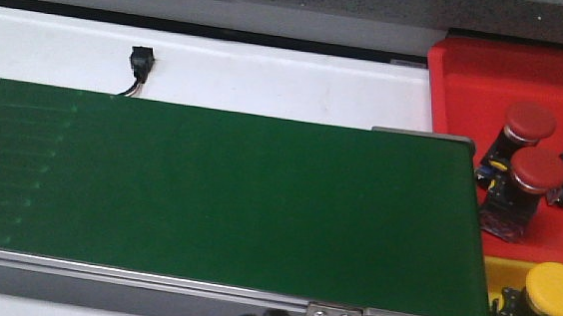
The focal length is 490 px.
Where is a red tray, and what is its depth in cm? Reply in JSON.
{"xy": [479, 77], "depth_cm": 51.0}
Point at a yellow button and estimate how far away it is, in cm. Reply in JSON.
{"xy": [553, 284], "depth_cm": 30.0}
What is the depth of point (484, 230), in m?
0.408
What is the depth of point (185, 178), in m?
0.345
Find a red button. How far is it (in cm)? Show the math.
Location: (531, 120)
Edges: (506, 121), (555, 121)
Size in the image = 555 - 506 = 49 px
Physical size ~ 3.6 cm
Depth = focal length * physical size / size in the image = 490 * 3.6 / 49 = 36.0 cm
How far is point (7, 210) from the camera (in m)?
0.325
